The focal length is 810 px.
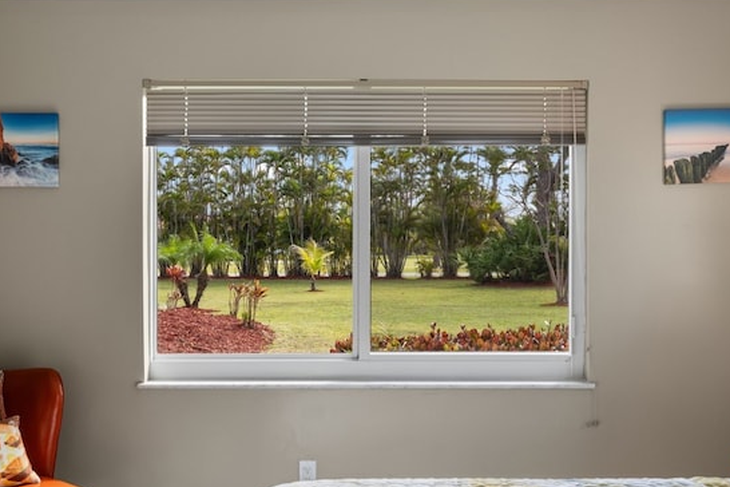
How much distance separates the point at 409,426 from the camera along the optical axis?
11.2 ft

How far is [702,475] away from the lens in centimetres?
337

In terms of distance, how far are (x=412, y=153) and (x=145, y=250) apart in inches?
48.1

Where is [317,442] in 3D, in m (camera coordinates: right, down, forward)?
(-0.20, 0.83, 3.39)

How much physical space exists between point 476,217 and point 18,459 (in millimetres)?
2053

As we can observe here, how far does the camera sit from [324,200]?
3557 millimetres

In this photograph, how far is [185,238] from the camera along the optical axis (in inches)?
140

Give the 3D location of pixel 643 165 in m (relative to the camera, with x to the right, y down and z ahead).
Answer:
(1.16, -0.33, 3.40)

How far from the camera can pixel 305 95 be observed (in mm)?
3439

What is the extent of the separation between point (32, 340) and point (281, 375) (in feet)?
3.46

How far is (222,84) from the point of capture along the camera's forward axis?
3.43 metres

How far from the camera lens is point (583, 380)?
11.4ft

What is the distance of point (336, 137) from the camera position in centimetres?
344

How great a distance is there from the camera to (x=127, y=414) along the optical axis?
11.1ft

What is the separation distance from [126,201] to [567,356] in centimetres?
200

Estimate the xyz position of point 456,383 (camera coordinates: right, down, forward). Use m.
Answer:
(0.39, 0.59, 3.45)

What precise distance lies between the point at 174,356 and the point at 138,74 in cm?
121

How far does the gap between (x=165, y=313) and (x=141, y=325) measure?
18cm
